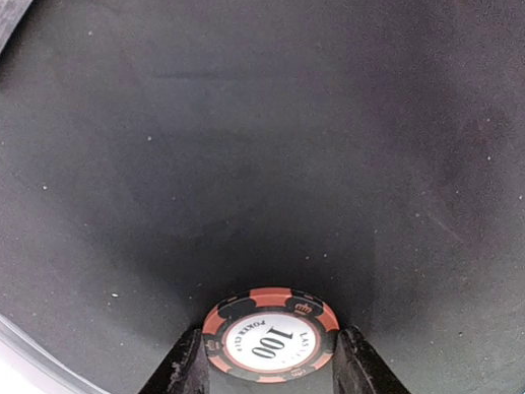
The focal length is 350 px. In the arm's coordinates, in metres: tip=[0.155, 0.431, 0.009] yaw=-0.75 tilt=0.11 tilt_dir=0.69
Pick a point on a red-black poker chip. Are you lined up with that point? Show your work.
Red-black poker chip: at (270, 335)
Where the gripper would land: (271, 343)
Offset right in the picture ≈ 0.000 m
Offset up in the picture ≈ 0.011 m
Picture right, in the arm's axes = (cos(yaw), sin(yaw)) = (cos(-0.75), sin(-0.75)) = (0.732, -0.682)
Picture up, in the arm's axes = (-sin(yaw), cos(yaw)) = (0.682, 0.732)
Move = offset right · picture right + offset up · picture up = 0.000 · (0.732, -0.682) + 0.011 · (0.682, 0.732) = (0.008, 0.008) m
New position = tip + move = (0.155, 0.431) + (0.008, 0.008) = (0.163, 0.439) m
Length of the move = √(0.008² + 0.008²) = 0.011 m
Lined up (within 0.02 m)? 0.011 < 0.02, so yes
